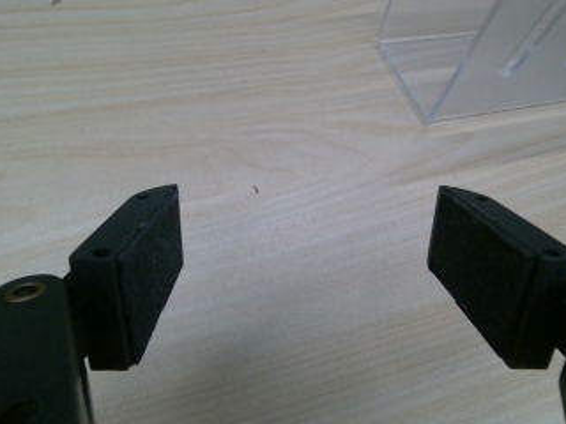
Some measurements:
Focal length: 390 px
Q1. Nearer to camera: the point at x=439, y=48, or the point at x=200, y=189?
A1. the point at x=200, y=189

Q2. I want to know how far the point at x=363, y=235 is from the camera.
A2. 15.9cm

Q3. Guess how far the point at x=142, y=283 is from the lens.
A3. 7.7cm

Q4. Estimate depth: the point at x=29, y=59.
A4. 19.2cm

Q5. Say the depth of the point at x=236, y=105.
A5. 19.0cm

Q6. Tell me the distance between the point at x=29, y=59 and the point at x=142, y=283.
A6. 17.8cm

